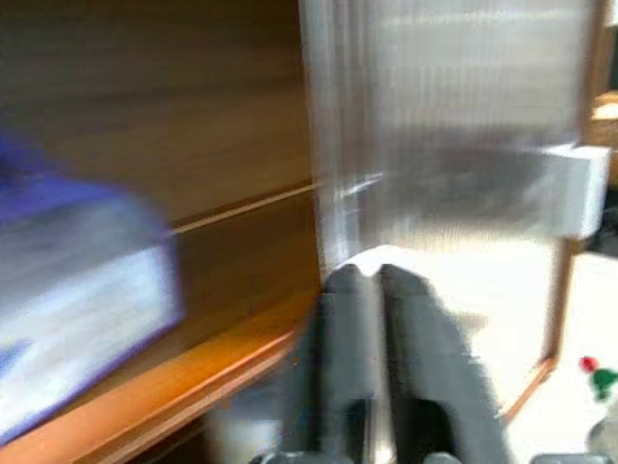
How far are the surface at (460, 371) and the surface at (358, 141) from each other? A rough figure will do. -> Approx. 4 inches.
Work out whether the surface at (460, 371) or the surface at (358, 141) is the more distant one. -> The surface at (358, 141).
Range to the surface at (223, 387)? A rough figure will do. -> Approx. 7 inches.
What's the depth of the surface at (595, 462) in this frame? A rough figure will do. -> Approx. 2 inches.
